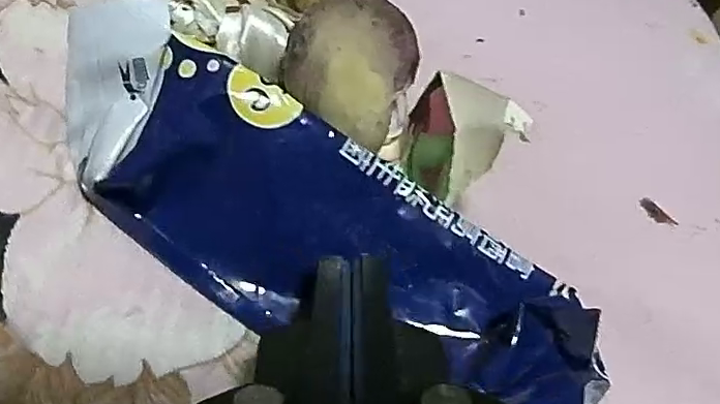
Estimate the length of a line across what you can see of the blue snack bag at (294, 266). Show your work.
Actual size ≈ 4.1 cm
Edges: (251, 328), (374, 155)
Apparent size = √((374 - 251)² + (328 - 155)²) = 212 px
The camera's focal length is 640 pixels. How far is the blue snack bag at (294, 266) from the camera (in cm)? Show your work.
Depth = focal length × actual size / apparent size = 640 × 4.1 / 212 = 12.4 cm
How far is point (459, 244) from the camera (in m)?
0.12
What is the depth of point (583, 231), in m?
0.17
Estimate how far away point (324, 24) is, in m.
0.14
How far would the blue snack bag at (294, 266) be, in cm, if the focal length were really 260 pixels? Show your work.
Depth = focal length × actual size / apparent size = 260 × 4.1 / 212 = 5.0 cm
